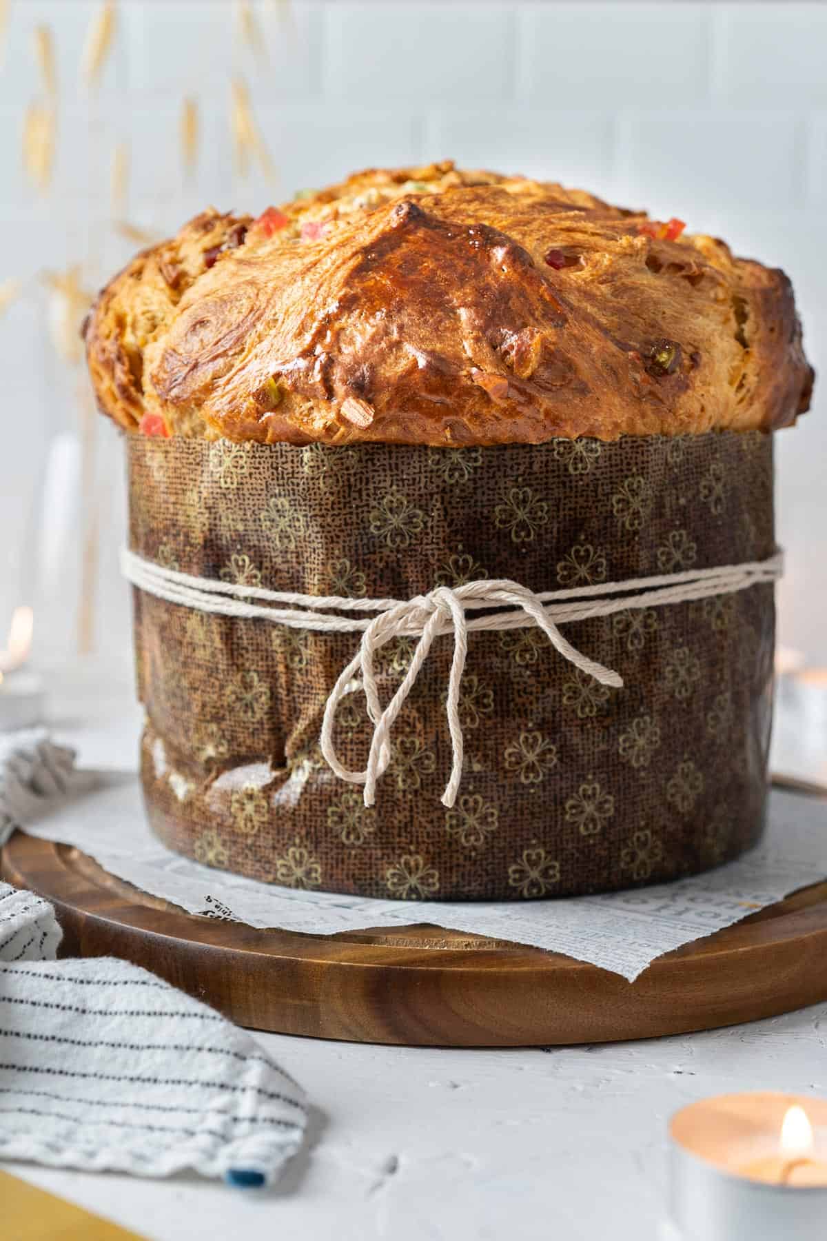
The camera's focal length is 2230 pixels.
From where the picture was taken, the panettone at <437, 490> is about 21.3 inches away.
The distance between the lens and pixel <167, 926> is 21.1 inches.
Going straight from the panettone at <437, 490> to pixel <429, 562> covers 0.7 inches.
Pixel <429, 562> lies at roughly 21.5 inches from the camera.
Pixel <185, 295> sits 22.7 inches from the camera.
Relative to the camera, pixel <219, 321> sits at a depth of 22.0 inches.
